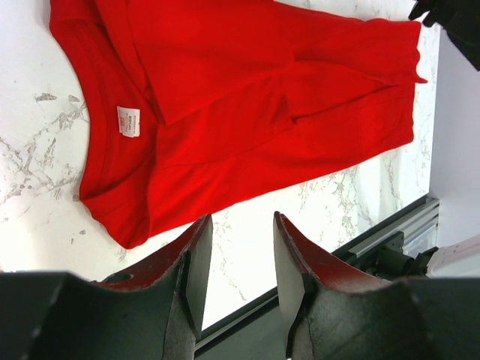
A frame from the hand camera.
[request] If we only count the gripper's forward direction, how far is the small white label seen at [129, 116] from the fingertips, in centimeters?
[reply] approx. 13.6 cm
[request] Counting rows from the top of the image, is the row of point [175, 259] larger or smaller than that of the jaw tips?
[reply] larger
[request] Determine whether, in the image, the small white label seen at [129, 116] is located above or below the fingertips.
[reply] above
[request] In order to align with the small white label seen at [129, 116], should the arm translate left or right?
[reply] left
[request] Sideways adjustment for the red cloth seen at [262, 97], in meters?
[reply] right by 0.026 m
